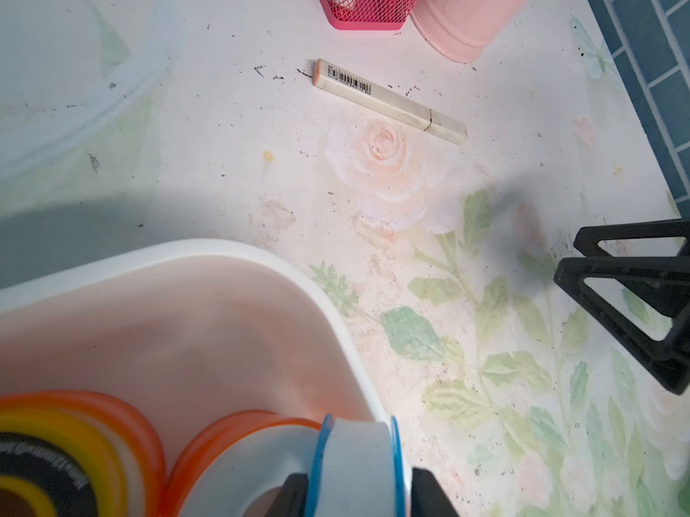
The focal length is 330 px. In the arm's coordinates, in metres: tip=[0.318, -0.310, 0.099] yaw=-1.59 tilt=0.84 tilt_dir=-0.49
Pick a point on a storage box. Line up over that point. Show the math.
Storage box: pixel (203, 250)
Going straight down, the gripper lands at: (359, 473)
Error right in the picture ≈ -0.046 m
Error up in the picture ≈ 0.064 m
Picture right, in the arm's axes = (cos(yaw), sin(yaw)) = (cos(-1.59), sin(-1.59)) = (-0.019, -1.000)
Picture up, in the arm's axes = (-sin(yaw), cos(yaw)) = (1.000, -0.019)
Move = error right × picture right + error up × picture up = -0.046 × (-0.019, -1.000) + 0.064 × (1.000, -0.019) = (0.065, 0.045) m
Goal = tip + move = (0.318, -0.310) + (0.065, 0.045) = (0.383, -0.265) m
Length of the move = √(0.065² + 0.045²) = 0.079 m
Lined up before the move (within 0.02 m)? 0.079 ≥ 0.02, so no
